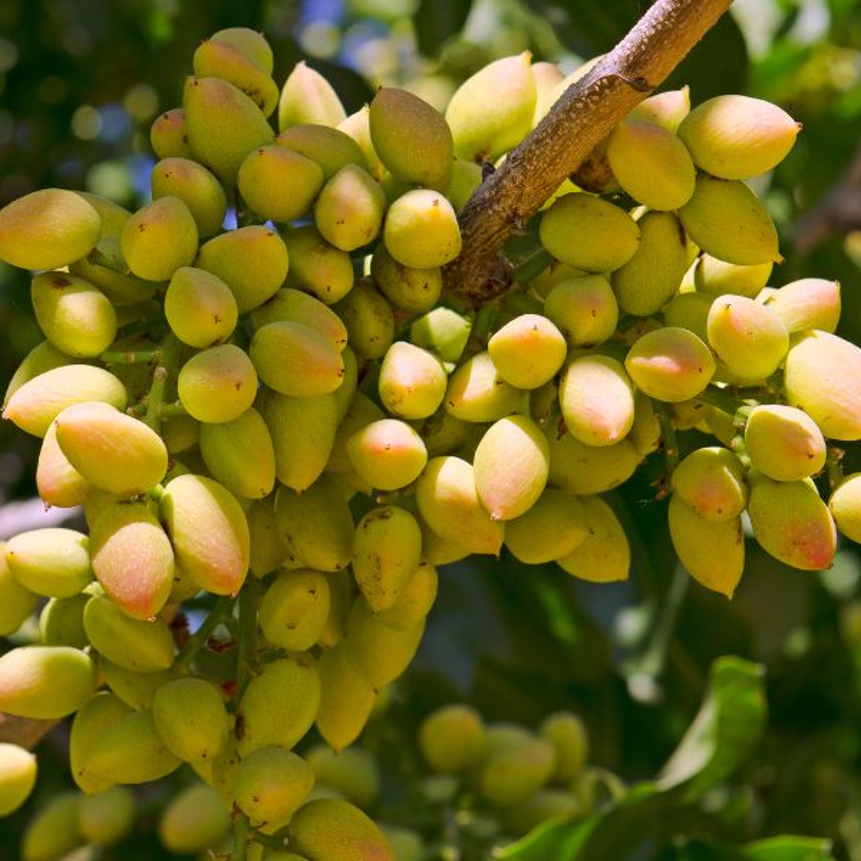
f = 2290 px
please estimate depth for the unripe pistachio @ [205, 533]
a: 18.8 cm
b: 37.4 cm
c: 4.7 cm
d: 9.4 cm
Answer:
b
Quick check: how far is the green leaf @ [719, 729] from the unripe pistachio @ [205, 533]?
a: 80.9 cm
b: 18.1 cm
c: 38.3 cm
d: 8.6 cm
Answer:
b
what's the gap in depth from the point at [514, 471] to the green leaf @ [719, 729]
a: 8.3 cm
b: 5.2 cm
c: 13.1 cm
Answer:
c
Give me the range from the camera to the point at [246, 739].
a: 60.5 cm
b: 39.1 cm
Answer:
b
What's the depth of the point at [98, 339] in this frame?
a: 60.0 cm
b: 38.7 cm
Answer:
b
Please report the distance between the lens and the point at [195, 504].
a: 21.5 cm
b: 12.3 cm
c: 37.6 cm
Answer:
c
